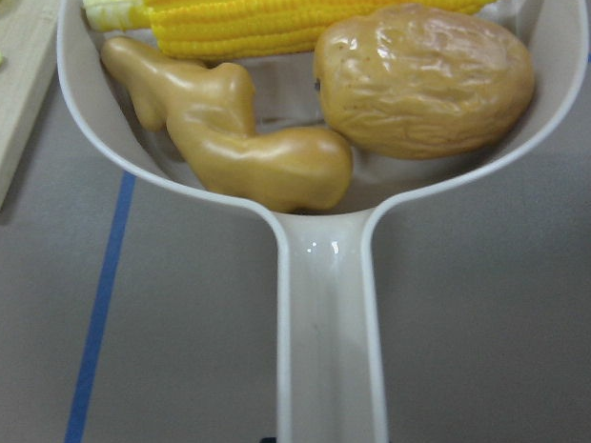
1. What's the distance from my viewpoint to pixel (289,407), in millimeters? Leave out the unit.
120
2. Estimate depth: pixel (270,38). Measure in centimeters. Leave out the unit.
19.4
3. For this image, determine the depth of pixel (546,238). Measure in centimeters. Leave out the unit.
29.6
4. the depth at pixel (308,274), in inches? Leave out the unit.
5.5
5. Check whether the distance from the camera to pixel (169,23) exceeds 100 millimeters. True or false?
true
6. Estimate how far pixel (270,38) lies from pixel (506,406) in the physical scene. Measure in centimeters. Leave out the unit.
23.5
